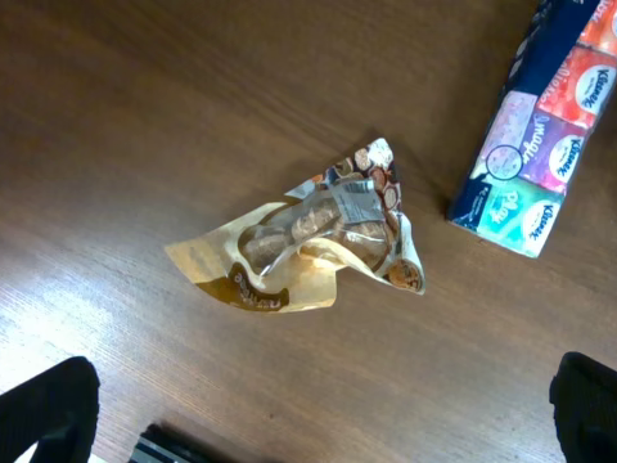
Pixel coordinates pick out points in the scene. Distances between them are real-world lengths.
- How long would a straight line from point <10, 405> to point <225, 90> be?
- Roughly 0.365 m.
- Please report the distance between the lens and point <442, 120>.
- It's about 0.369 m away.
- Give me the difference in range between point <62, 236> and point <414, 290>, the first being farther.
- 0.116 m more distance.
